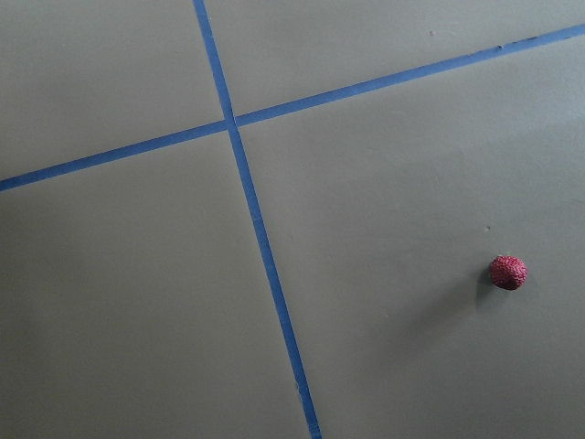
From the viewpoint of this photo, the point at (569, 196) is 398 mm away.
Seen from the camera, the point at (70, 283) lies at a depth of 391 mm.
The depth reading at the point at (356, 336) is 392 mm.
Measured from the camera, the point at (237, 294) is 392 mm away.
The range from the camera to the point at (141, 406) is 388 mm.
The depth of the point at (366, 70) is 399 mm.
